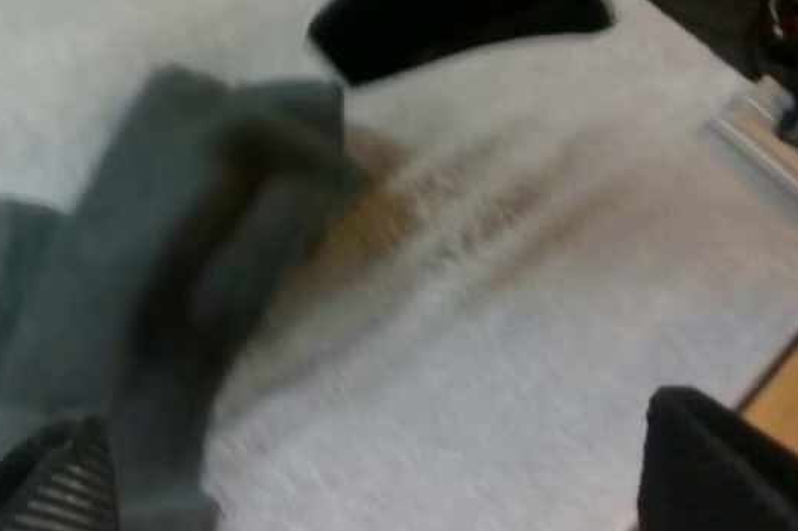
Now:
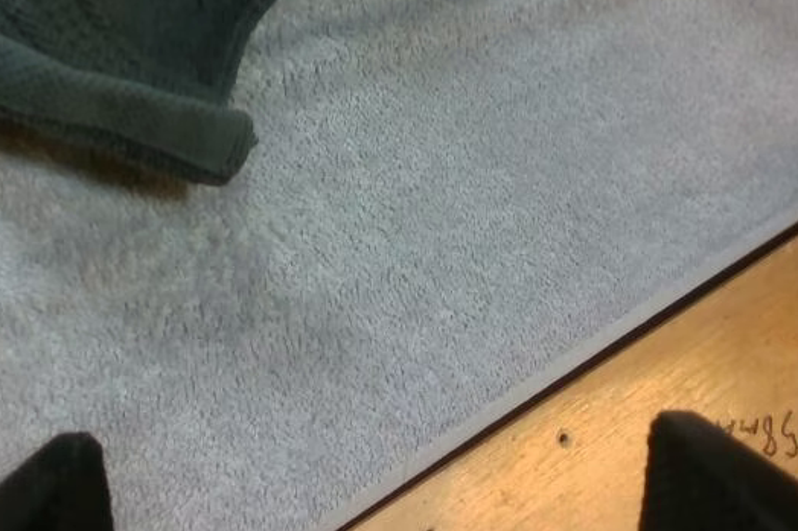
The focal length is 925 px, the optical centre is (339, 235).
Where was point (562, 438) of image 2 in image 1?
out of view
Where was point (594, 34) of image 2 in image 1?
[496, 311]
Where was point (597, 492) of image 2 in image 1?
out of view
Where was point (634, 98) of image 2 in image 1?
[548, 350]
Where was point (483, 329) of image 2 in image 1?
out of view
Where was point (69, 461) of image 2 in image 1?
on the gripper
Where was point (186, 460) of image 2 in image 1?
out of view
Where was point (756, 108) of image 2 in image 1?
[662, 321]
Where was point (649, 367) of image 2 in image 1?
out of view
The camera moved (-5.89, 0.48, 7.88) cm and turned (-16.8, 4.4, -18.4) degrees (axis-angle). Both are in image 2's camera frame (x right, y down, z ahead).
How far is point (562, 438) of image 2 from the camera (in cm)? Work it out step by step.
In image 1: out of view, so can't triangulate
Estimated depth ≈ 34.7 cm
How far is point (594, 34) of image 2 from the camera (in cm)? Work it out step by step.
In image 1: (496, 311)
Lens distortion: small
Corrected for the turn = (496, 311) rotated by (16.8, -4.4, 18.4) degrees = (437, 77)
Shift in x = 437 − 594 = -157 px
Pixels from centre = 437 − 339 = 98 px
Depth = (focal length × move right − pixels from centre × move ahead) / shift = (925 × (-5.89) − 98 × 7.88) / (-157) = (-5448.25 − 772.24) / (-157) = -6220.49 / (-157) = 39.6 cm
